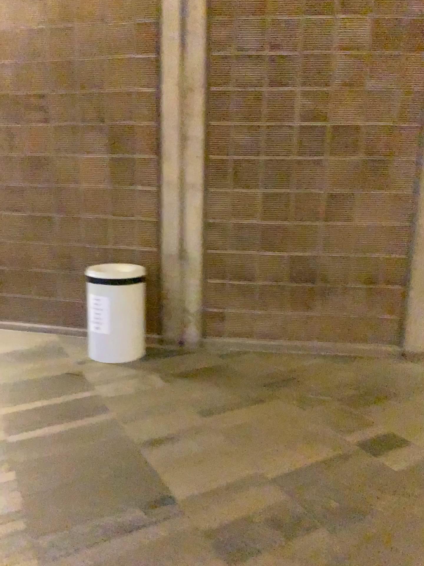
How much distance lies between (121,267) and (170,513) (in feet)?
7.11

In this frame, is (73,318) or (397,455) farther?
(73,318)

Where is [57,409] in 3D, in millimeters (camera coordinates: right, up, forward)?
(-933, -802, 2859)

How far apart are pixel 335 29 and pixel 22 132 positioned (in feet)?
8.74

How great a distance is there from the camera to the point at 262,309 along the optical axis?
400 cm

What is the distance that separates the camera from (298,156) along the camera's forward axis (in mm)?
3738

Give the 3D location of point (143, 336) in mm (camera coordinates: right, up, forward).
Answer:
(-572, -501, 3986)

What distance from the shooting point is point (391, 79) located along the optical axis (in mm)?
3582

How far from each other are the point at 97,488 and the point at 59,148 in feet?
9.33

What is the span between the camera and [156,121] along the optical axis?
373 centimetres

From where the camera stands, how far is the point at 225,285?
3.98 m

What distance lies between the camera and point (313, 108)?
3.65 metres

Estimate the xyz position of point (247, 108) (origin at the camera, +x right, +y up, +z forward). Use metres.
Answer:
(0.28, 1.32, 3.68)

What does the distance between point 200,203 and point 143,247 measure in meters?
0.62

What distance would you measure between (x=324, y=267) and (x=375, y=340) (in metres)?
0.76

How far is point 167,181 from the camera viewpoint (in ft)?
12.5

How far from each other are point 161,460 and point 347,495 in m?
0.89

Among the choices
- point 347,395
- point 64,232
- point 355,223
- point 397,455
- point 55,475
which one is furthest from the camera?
point 64,232

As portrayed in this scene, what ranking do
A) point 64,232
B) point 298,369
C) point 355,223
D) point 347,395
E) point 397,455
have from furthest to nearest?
point 64,232 > point 355,223 > point 298,369 > point 347,395 > point 397,455

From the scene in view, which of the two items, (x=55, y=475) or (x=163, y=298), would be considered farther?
(x=163, y=298)

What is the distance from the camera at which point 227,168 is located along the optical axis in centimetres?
379

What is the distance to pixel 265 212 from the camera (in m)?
3.84

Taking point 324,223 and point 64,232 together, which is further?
point 64,232
